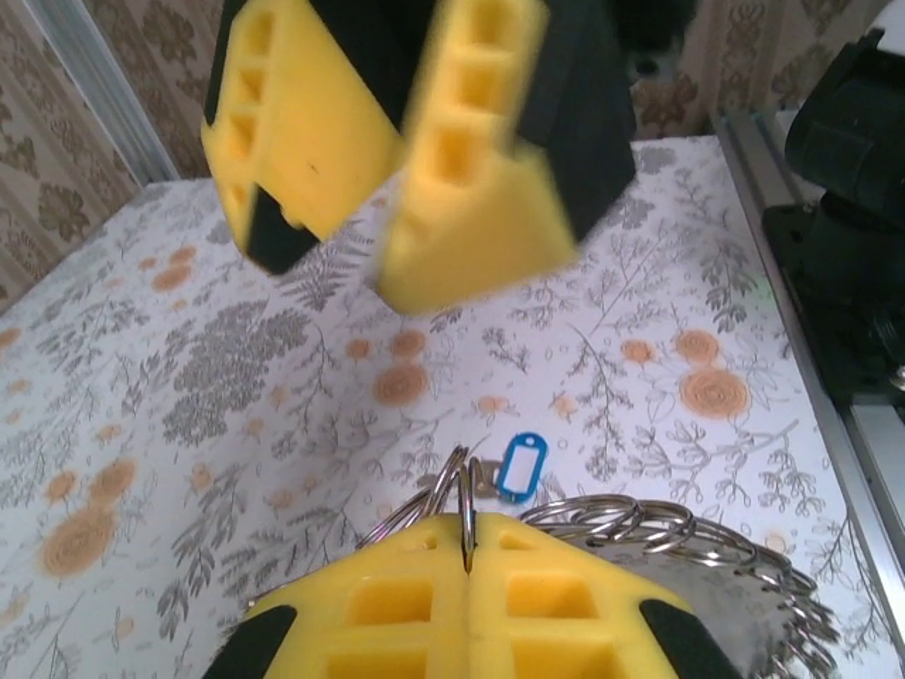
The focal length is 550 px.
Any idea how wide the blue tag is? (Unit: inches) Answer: Around 0.9 inches.
